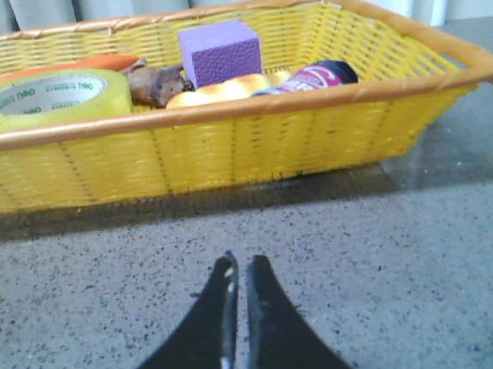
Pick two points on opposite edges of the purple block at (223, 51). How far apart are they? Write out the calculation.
Physical size ≈ 6.9 cm
Opposite edges: (183, 60), (259, 43)
Apparent size = √((259 − 183)² + (60 − 43)²) = 78 px
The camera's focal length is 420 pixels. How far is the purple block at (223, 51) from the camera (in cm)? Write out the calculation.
Depth = focal length × physical size / apparent size = 420 × 6.9 / 78 = 37.2 cm
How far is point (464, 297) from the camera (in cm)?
18.3
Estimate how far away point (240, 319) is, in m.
0.10
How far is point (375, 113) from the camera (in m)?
0.22
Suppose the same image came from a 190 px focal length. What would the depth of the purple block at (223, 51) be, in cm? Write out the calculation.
Depth = focal length × physical size / apparent size = 190 × 6.9 / 78 = 16.8 cm
